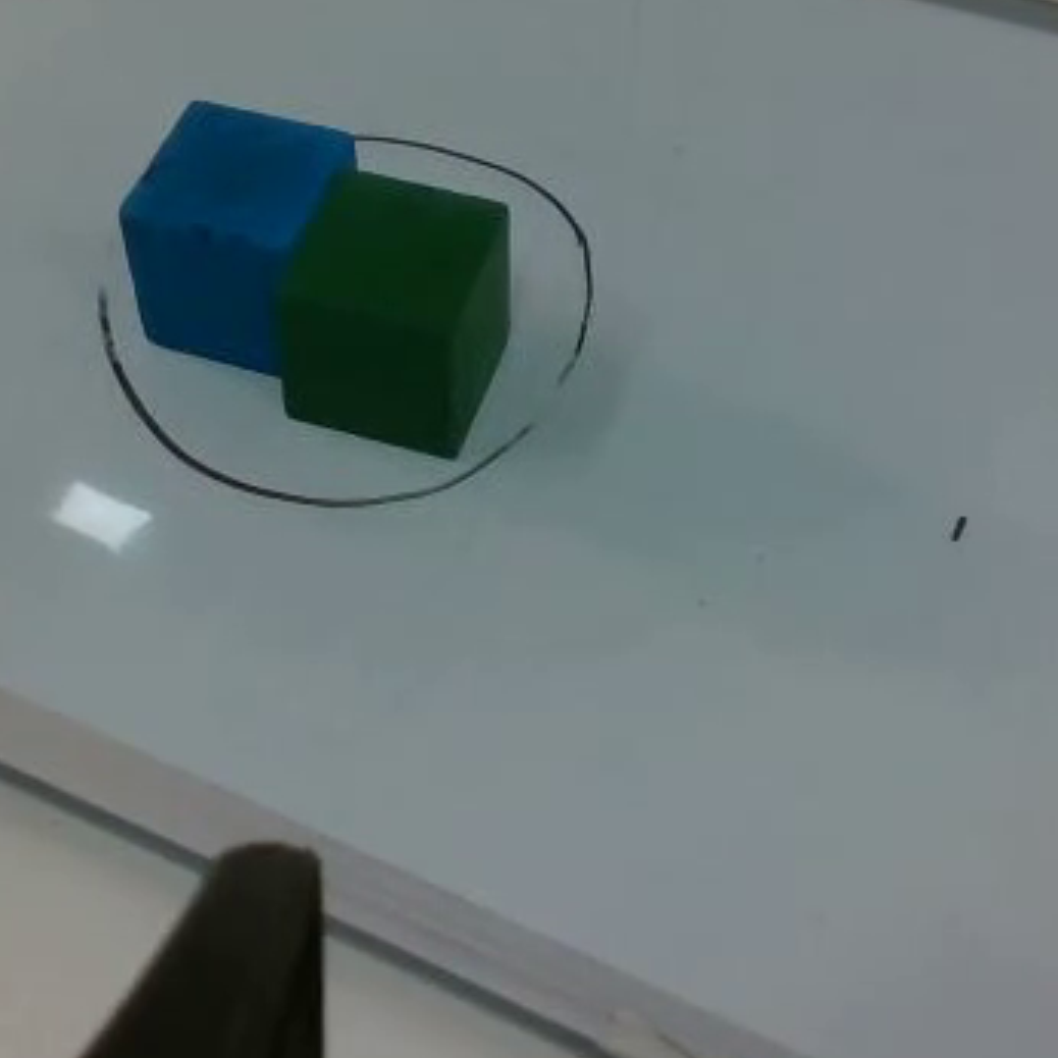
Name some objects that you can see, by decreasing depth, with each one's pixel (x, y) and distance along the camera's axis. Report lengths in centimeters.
1. blue cube: [212, 227], 48.4 cm
2. green cube: [395, 298], 46.6 cm

